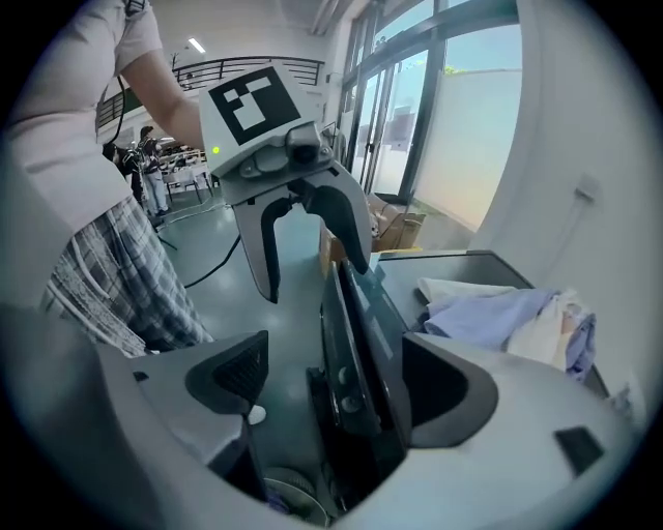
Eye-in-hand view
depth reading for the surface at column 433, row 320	13.5 cm
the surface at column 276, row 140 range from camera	10.1 cm
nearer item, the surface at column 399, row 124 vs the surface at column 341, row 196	the surface at column 341, row 196
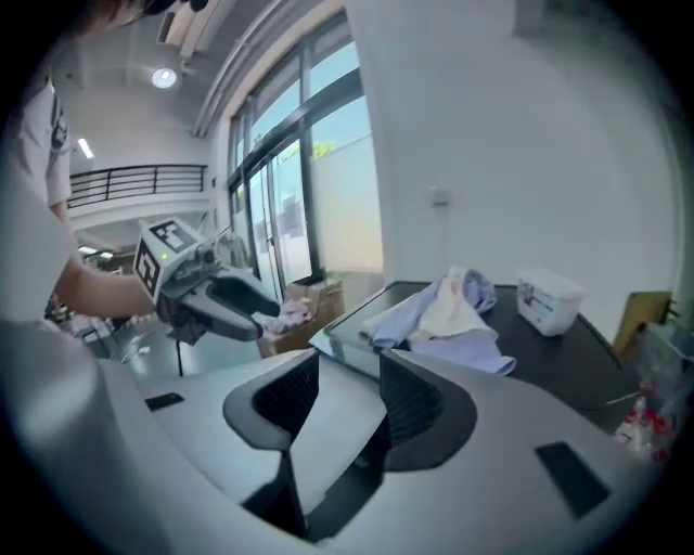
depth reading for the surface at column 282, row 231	223.8 cm
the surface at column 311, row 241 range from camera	185.8 cm
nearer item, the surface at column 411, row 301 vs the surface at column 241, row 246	the surface at column 411, row 301
